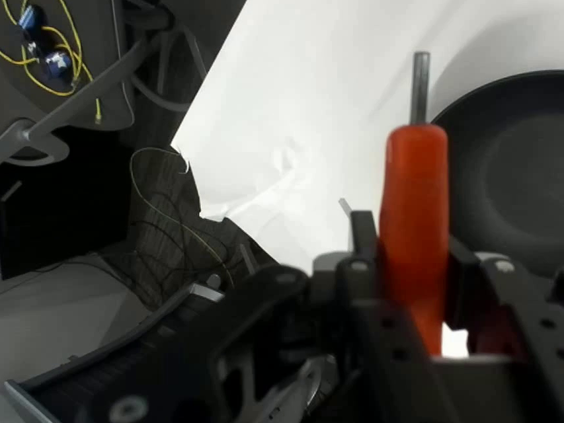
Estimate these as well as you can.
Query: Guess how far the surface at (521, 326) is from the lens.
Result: I'd say 9.0 cm.
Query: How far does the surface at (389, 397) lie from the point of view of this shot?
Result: Depth: 7.4 cm.
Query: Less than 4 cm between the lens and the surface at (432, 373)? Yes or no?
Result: no
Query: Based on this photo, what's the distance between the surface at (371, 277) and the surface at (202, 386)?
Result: approx 5.1 cm
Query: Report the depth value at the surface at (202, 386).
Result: It's 8.5 cm away.
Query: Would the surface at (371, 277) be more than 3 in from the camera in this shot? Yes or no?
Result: yes
